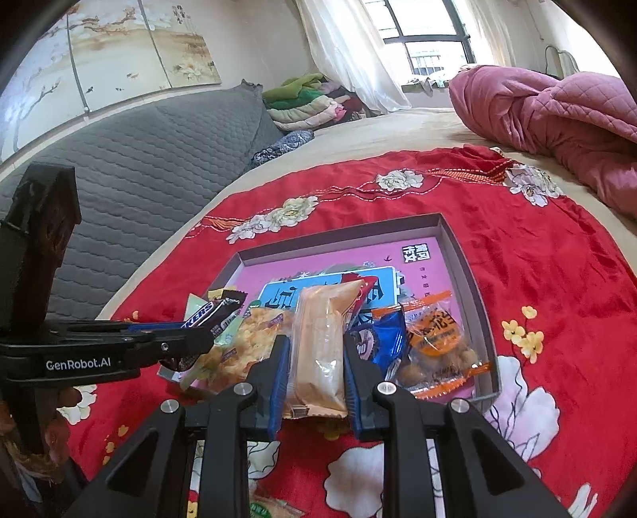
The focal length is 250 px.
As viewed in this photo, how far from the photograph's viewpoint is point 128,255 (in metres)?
0.579

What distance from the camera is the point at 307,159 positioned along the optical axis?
2.712 ft

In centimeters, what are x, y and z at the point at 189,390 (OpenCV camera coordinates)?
(-11.7, 10.4, 18.9)

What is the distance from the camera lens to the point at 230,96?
1153 millimetres

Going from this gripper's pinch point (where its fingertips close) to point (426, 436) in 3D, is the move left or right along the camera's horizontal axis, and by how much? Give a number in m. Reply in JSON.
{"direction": "right", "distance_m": 0.037}

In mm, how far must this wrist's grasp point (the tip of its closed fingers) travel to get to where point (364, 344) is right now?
35

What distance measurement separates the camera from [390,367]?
0.431ft

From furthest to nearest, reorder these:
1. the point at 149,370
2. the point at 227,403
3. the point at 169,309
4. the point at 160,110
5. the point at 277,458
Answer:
the point at 160,110
the point at 169,309
the point at 149,370
the point at 277,458
the point at 227,403

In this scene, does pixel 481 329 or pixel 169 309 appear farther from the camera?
pixel 169 309

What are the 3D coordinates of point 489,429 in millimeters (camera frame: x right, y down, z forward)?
(53, 46, 50)

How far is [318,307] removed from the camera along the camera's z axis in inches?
4.60

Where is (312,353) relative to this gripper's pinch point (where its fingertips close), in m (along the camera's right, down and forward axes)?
(-0.003, -0.005, -0.028)

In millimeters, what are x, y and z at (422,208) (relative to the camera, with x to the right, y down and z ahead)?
(159, -104, 329)

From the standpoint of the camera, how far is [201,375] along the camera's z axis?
19.2 cm

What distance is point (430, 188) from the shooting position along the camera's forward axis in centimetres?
36.4

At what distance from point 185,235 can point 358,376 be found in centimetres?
64.3

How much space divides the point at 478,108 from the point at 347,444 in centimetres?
77.5

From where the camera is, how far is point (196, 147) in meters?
0.880

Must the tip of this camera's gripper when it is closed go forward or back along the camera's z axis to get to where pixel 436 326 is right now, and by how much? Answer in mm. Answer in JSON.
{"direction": "forward", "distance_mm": 22}

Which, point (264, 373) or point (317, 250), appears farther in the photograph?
point (317, 250)

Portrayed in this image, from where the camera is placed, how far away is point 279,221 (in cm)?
45.0

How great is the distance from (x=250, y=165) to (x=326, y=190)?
0.913 metres

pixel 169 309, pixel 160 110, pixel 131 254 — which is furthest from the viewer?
pixel 160 110

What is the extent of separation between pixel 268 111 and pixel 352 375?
1969 millimetres

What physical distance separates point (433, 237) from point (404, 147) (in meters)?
0.502

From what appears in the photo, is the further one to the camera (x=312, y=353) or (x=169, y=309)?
(x=169, y=309)
